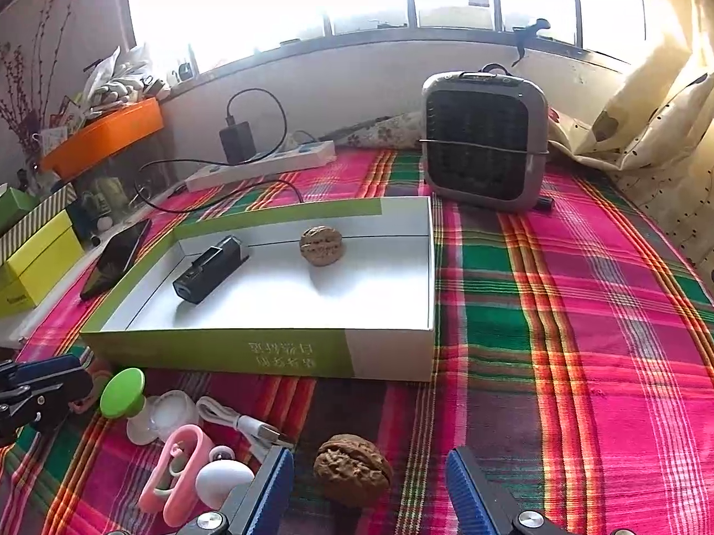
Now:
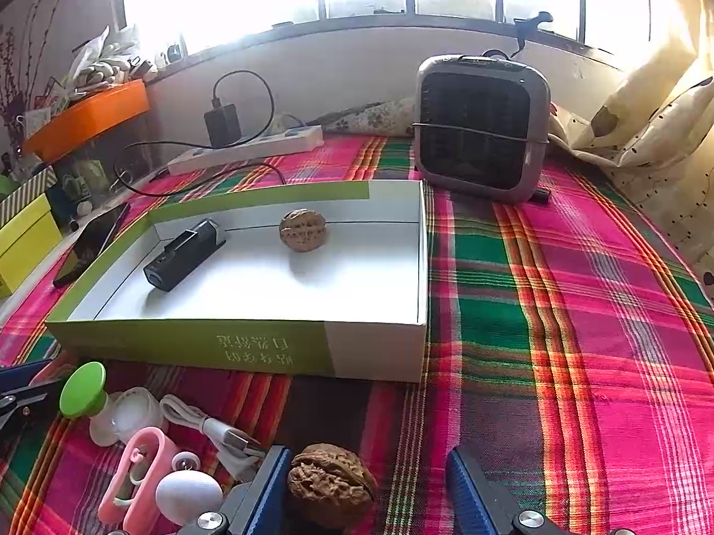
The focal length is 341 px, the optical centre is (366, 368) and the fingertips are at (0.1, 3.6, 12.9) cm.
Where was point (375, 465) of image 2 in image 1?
[391, 453]
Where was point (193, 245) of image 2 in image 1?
[219, 261]
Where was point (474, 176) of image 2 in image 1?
[479, 189]
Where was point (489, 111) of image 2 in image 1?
[490, 126]
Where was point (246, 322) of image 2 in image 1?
[272, 330]
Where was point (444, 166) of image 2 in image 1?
[450, 180]
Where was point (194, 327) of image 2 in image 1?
[223, 336]
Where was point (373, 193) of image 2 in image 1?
[384, 209]
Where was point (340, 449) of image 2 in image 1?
[361, 438]
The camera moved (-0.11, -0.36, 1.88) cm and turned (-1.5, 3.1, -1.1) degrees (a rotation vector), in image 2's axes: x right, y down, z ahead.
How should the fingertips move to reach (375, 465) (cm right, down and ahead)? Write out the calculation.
In image 1: (391, 453)
Lens distortion: small
Corrected for the turn = (391, 453) rotated by (1.5, -3.1, 1.1) degrees = (371, 444)
Shift in y = 444 - 465 = -21 px
Pixels from centre = 444 - 368 = 76 px
Depth = (focal length · move down - pixels from centre · move ahead) / shift = (341 · (-0.36) - 76 · 1.88) / (-21) = (-122.76 - 142.88) / (-21) = -265.64 / (-21) = 12.6 cm
Right of the camera = (x - centre x) · depth / focal length = (375 - 366) · 12.6 / 341 = 0.3 cm
Down from the camera = (y - centre y) · depth / focal length = (465 - 368) · 12.6 / 341 = 3.6 cm
Offset = (right, down, depth) - fingertips = (0.3, 3.6, 12.6) - (0.1, 3.6, 12.9) = (0.2, 0.0, -0.3) cm
Would the fingertips close on that exact spot? yes
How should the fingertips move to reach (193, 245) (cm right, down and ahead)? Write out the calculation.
In image 1: (219, 261)
Lens distortion: too large to triangulate
Depth by eye ≈ 21.4 cm
Right of the camera ≈ -12.6 cm
Down from the camera ≈ -8.9 cm
Offset = (right, down, depth) - fingertips = (-12.6, -8.9, 21.4) - (0.1, 3.6, 12.9) = (-12.7, -12.5, 8.5) cm
Would the fingertips close on that exact spot? no
